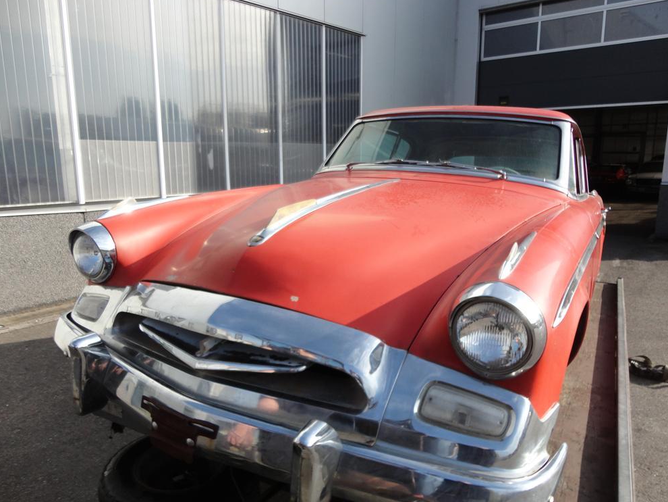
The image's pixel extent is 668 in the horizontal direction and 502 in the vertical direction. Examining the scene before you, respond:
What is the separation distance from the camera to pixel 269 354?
1522mm

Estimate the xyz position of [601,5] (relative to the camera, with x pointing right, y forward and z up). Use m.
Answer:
(5.65, 10.39, 5.19)

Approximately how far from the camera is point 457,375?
1.36 meters

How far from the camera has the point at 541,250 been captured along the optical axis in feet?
5.36

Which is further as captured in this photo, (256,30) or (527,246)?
(256,30)

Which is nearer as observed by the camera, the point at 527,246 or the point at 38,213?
the point at 527,246

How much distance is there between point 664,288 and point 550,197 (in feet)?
14.5

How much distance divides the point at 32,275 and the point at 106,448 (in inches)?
108

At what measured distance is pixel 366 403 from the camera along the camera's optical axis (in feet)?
4.49

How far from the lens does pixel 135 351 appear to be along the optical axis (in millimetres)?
1745

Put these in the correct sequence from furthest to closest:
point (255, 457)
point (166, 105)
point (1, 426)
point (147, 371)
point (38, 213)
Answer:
point (166, 105), point (38, 213), point (1, 426), point (147, 371), point (255, 457)

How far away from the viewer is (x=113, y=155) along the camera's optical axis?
5.21 m

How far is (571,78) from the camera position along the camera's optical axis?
35.7ft

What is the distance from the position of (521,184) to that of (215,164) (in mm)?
4594

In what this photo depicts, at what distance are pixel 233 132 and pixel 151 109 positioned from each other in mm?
1228

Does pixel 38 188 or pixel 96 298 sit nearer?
pixel 96 298

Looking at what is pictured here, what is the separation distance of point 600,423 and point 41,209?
4.77m

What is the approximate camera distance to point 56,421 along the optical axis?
2634 millimetres

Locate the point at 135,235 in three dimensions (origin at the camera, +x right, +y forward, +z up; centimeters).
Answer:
(-90, 223, 7)

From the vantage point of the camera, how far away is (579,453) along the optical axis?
184cm

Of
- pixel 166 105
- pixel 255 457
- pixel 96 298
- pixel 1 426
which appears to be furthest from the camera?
pixel 166 105

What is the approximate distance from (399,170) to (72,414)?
2301 millimetres

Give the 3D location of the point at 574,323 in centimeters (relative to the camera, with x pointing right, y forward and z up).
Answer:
(84, 171, -25)
